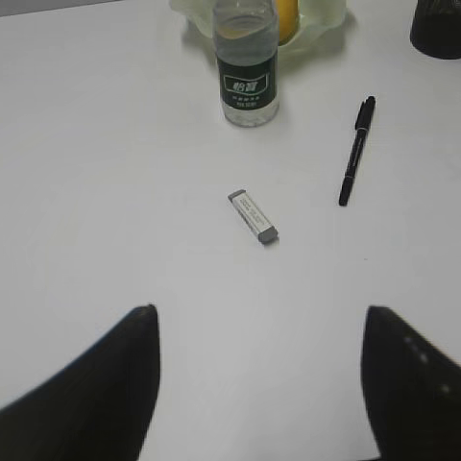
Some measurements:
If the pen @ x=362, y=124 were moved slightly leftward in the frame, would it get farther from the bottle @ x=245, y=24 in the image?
no
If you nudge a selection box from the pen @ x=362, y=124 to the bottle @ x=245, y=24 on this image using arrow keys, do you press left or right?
left
